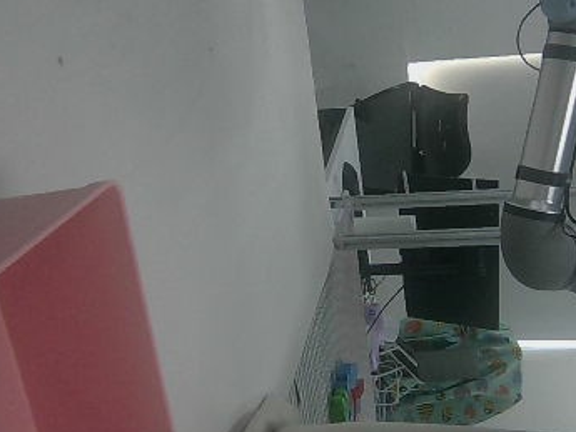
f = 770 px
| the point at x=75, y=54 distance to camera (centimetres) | 65.5 |
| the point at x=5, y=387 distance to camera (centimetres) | 53.9 |
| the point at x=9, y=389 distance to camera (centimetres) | 54.1 |
